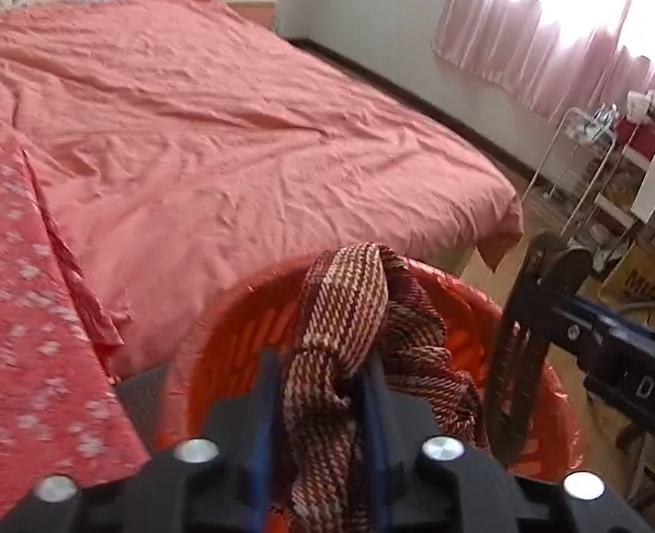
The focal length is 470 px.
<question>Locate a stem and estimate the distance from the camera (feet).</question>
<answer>No stem visible.</answer>
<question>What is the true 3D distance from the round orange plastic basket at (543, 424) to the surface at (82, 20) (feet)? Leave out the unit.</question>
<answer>5.7</answer>
